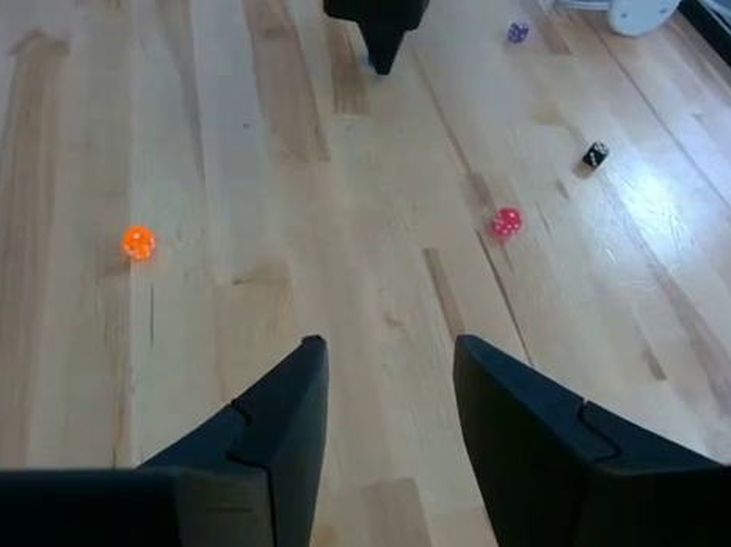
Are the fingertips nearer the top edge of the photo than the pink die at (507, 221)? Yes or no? no
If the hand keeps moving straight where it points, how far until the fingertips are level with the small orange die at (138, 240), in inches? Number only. 7
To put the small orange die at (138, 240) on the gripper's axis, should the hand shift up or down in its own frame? down
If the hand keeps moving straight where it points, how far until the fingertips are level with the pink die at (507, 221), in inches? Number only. 9
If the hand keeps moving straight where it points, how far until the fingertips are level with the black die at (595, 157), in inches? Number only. 12
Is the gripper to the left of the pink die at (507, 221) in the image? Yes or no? yes
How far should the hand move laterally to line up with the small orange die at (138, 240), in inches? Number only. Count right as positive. -5
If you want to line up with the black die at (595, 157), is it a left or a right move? right
